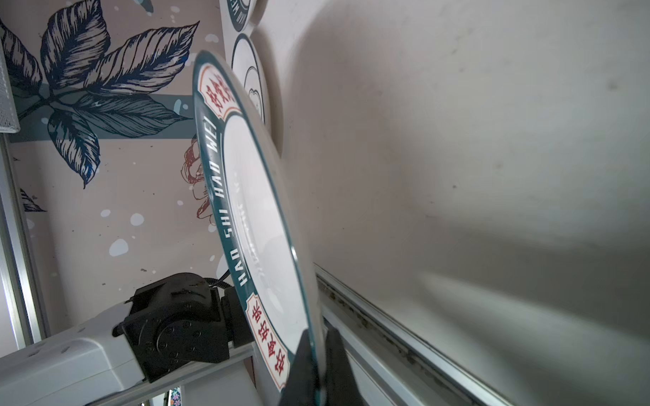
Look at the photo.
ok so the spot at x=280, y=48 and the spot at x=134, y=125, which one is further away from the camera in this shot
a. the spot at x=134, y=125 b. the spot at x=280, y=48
a.
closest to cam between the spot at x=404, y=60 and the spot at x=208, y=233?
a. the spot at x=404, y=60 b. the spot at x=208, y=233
a.
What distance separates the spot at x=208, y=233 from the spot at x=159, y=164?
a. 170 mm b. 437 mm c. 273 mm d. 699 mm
a.
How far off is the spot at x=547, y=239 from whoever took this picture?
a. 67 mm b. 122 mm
a.
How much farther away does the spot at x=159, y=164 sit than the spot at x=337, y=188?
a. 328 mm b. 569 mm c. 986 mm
a.
